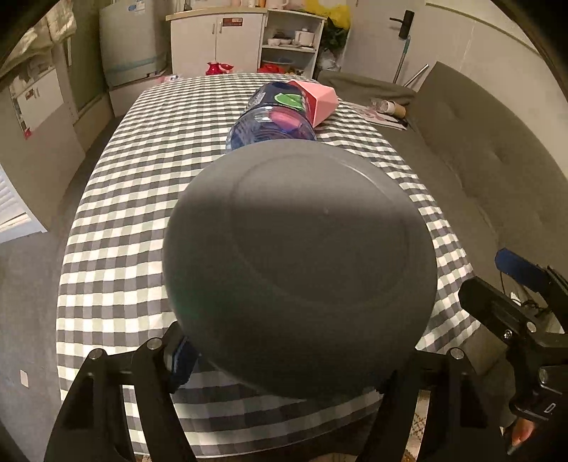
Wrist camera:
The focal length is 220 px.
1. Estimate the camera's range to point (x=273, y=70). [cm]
131.5 cm
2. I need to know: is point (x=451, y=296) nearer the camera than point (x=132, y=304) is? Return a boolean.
false
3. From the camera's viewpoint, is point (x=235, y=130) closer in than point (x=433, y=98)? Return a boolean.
true
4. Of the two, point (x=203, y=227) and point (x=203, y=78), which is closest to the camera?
point (x=203, y=227)
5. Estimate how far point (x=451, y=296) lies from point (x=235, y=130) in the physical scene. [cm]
23.2 cm
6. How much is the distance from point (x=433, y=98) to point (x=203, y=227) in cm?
121.5 cm
